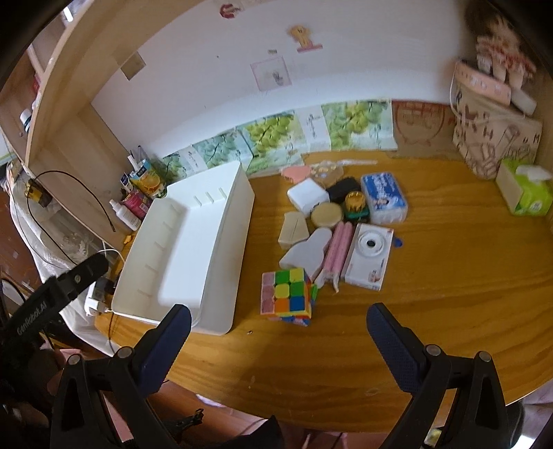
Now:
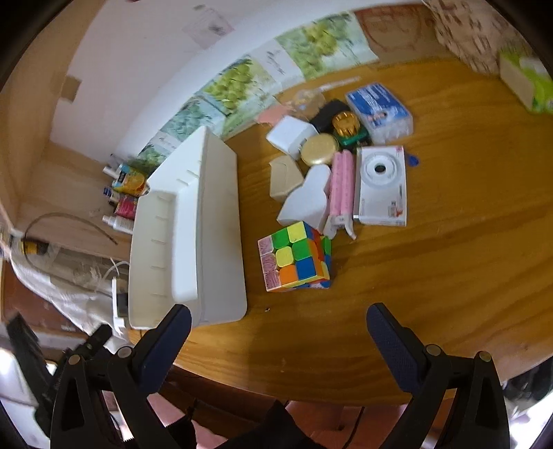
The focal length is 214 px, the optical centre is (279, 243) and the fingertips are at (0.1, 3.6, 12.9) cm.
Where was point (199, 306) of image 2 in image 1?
[199, 314]
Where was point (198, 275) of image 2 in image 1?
[205, 286]
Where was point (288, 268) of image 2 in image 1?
[283, 300]
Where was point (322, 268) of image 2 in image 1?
[309, 308]
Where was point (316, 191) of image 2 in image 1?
[316, 248]
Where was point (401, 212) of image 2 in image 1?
[378, 279]
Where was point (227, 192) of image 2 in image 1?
[241, 226]
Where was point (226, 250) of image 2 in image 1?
[228, 274]
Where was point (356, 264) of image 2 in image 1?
[334, 312]
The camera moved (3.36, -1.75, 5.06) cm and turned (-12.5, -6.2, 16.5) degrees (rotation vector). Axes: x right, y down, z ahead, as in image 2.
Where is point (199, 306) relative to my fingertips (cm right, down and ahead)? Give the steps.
Same point in image 1: (199, 314)
Lens distortion: small
Corrected for the turn = (199, 314) rotated by (12.5, 6.2, -16.5) degrees = (243, 279)
Disparity in x = 243 - 199 = 44 px
Pixels from centre = 243 - 279 = -36 px
Depth = (focal length × move right - pixels from centre × move ahead) / disparity = (214 × 3.36 - (-36) × 5.06) / 44 = (719.04 - (-182.16)) / 44 = 901.2 / 44 = 20.5 cm
Right of the camera ≈ -8.3 cm
Down from the camera ≈ 6.6 cm
Offset = (right, down, depth) - fingertips = (-8.3, 6.6, 20.5) - (0.1, 3.6, 12.9) = (-8.4, 3.0, 7.6) cm
Between the fingers? no
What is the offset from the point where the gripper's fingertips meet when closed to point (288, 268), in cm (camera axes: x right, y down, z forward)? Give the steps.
Same point in image 1: (283, 300)
Lens distortion: small
Corrected for the turn = (283, 300) rotated by (12.5, 6.2, -16.5) degrees = (315, 246)
Disparity in x = 315 - 288 = 27 px
Pixels from centre = 315 - 279 = 36 px
Depth = (focal length × move right - pixels from centre × move ahead) / disparity = (214 × 3.36 - 36 × 5.06) / 27 = (719.04 - 182.16) / 27 = 536.88 / 27 = 19.9 cm
Right of the camera = (x - centre x) × depth / focal length = (288 - 279) × 19.9 / 214 = 0.8 cm
Down from the camera = (y - centre y) × depth / focal length = (268 - 243) × 19.9 / 214 = 2.3 cm
Offset = (right, down, depth) - fingertips = (0.8, 2.3, 19.9) - (0.1, 3.6, 12.9) = (0.7, -1.3, 7.0) cm
Between the fingers? no
